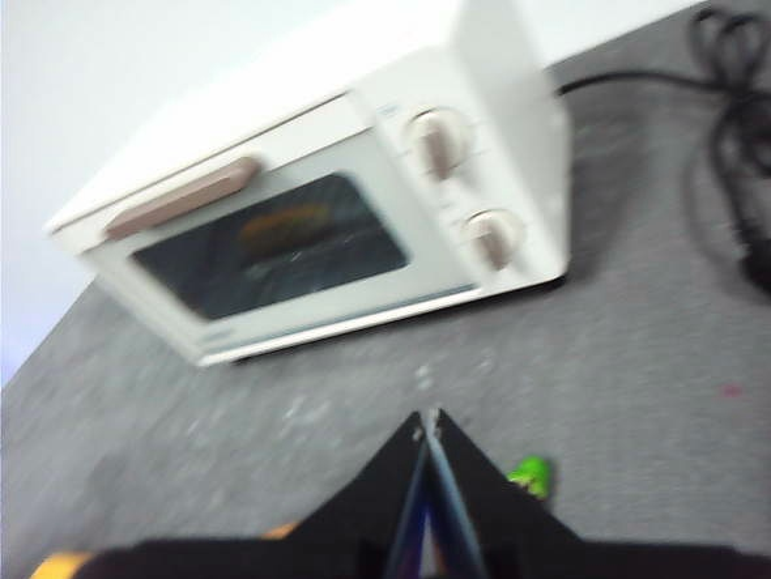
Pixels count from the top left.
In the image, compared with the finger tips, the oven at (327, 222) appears higher.
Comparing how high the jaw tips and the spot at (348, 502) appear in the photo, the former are higher.
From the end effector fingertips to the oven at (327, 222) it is 29.4 cm.
